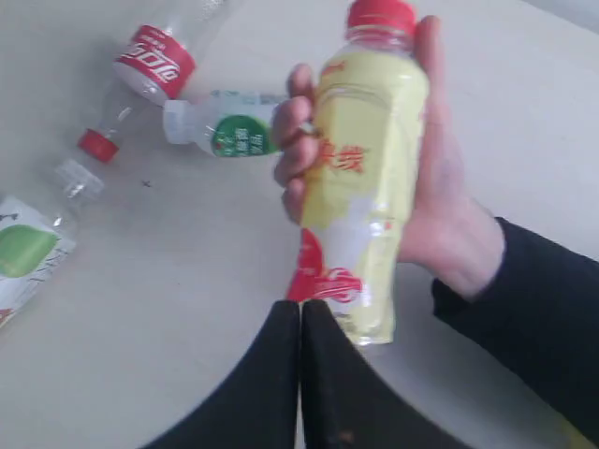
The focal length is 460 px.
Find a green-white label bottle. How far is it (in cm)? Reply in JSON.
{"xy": [229, 132], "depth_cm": 40.0}
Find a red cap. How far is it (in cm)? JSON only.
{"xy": [381, 15], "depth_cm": 23.8}
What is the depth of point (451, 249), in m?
0.283
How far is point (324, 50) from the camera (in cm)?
49.8
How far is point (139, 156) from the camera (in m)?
0.463
